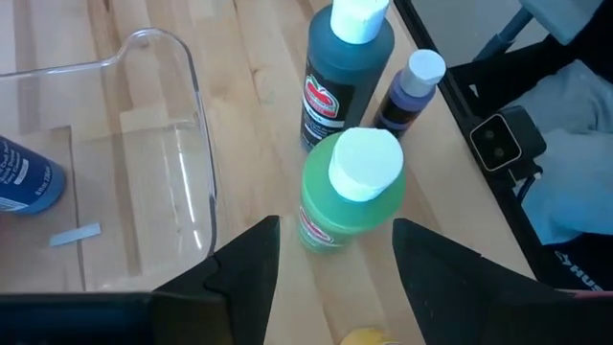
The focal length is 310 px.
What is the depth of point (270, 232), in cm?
9.1
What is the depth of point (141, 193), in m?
0.273
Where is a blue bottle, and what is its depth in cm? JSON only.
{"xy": [350, 29], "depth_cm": 15.8}
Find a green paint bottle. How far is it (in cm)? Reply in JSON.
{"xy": [354, 182], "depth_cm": 11.8}
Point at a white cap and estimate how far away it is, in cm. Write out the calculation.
Position in the image: (367, 161)
Endpoints: (363, 201), (368, 128)
Span in pixels = sqrt((368 - 363)^2 + (201 - 128)^2) = 73 px
Actual span: about 3.0 cm
Distance from the camera = focal length * actual span / span in pixels = 310 * 3.0 / 73 = 12.7 cm
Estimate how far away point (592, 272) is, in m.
0.513
